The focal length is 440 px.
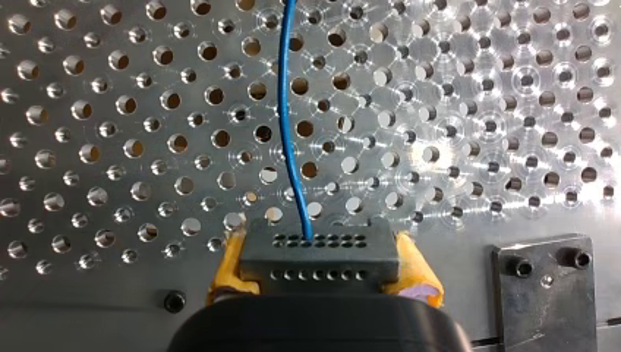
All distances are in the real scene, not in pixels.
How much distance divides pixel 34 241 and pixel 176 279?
6.7cm

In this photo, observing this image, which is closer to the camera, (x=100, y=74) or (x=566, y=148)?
(x=100, y=74)

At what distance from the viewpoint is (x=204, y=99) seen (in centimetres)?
20.5

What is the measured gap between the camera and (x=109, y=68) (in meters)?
0.201

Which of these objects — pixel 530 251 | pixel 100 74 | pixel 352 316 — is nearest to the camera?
pixel 352 316

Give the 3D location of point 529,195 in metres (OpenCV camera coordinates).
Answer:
(0.109, 0.004, 0.223)

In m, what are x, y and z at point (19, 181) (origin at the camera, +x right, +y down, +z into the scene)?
(-0.134, -0.003, 0.203)

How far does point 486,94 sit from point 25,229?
228 mm

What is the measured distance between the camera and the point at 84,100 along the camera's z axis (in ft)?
0.661

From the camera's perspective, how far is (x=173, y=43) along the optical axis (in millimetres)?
201

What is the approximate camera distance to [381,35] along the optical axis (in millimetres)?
209

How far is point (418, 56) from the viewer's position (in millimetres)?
211

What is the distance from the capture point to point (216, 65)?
20.4 centimetres

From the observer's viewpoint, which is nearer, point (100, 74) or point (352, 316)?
point (352, 316)

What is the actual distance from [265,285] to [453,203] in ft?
0.434

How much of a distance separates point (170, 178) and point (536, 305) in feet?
0.630

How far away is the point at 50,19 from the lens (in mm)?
197
